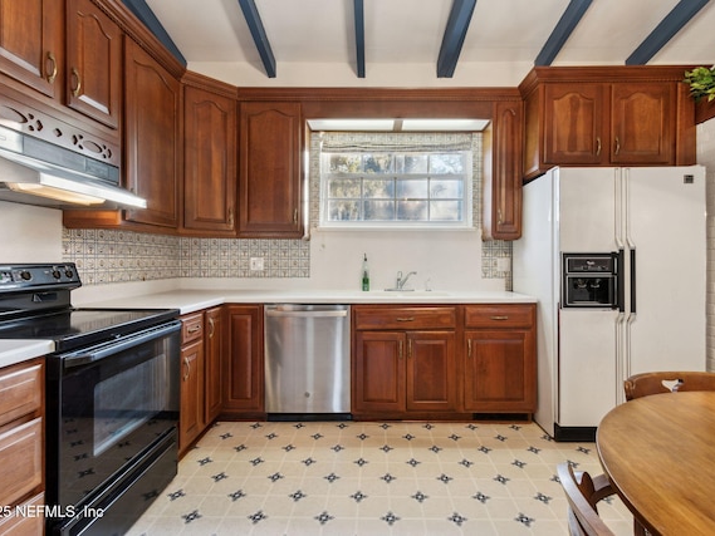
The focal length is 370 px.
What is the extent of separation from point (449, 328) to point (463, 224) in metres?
1.12

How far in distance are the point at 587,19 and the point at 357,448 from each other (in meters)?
3.55

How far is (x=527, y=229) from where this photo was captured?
2828 mm

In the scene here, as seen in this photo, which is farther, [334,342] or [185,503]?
[334,342]

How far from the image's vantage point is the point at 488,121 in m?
2.96

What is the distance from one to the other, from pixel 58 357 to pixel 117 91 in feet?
5.00

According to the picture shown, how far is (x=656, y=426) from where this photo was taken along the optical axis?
929mm

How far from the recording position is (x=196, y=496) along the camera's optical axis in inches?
74.1

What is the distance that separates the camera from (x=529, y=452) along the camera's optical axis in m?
2.26

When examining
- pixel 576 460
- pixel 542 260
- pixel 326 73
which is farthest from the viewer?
pixel 326 73

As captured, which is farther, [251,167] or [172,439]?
[251,167]

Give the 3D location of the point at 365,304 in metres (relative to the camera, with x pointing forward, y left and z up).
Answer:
(2.66, -0.06, -0.27)

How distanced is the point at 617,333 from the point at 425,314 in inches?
49.0

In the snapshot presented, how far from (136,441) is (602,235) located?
2.85m

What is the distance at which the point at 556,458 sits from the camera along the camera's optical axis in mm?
2187

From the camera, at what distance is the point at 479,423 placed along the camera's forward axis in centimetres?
267

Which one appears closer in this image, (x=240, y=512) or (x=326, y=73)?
(x=240, y=512)

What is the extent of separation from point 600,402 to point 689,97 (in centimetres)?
223

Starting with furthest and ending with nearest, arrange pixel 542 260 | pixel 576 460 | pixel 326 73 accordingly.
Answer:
1. pixel 326 73
2. pixel 542 260
3. pixel 576 460

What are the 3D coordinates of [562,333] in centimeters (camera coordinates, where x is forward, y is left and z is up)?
(237, -135, -43)

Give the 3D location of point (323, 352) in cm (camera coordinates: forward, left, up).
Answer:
(266, 24, -61)

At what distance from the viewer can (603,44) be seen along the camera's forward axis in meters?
3.00

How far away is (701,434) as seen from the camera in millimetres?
878
